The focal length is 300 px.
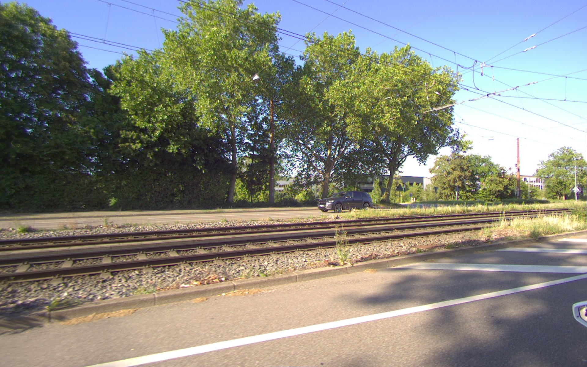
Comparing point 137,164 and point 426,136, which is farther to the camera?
point 426,136

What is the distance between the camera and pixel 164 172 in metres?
30.4

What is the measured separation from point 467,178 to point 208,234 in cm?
8072

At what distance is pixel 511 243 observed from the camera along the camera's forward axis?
8.12 m

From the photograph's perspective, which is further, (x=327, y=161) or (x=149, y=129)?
(x=327, y=161)

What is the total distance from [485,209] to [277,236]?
20.2 metres

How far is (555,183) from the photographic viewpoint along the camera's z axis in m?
78.4

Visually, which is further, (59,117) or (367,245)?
(59,117)

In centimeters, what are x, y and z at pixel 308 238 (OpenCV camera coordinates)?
(38, 155, 920)

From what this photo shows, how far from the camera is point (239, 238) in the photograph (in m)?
8.31

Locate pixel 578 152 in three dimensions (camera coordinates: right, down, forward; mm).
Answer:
(73012, -8166, 77615)

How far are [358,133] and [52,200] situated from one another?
24.5 metres

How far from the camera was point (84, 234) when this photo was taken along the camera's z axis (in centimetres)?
899

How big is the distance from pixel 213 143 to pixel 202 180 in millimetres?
4276

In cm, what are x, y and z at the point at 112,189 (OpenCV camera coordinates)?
(-1471, 26, 2412)

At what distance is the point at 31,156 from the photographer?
20.7m

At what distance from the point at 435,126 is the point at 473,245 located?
111 feet

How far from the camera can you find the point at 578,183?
77.6 metres

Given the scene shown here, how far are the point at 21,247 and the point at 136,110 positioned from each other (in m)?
18.8

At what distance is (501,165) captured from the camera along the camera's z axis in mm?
74999

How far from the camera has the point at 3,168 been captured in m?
19.8

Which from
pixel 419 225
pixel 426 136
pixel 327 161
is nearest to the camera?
pixel 419 225

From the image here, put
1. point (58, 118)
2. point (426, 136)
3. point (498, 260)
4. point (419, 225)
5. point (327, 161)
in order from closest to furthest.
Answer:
point (498, 260) < point (419, 225) < point (58, 118) < point (327, 161) < point (426, 136)
